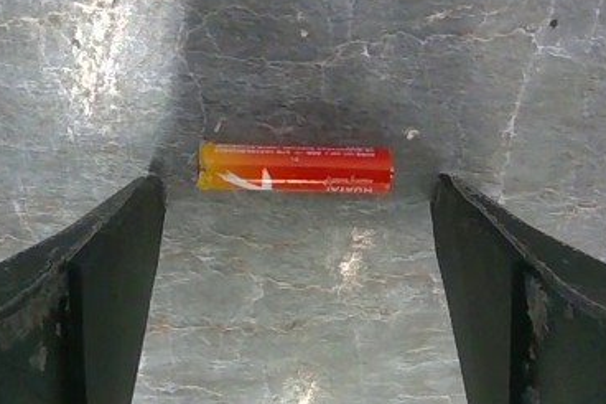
- Distance between end-effector fingertips and the orange battery?
- 1.2cm
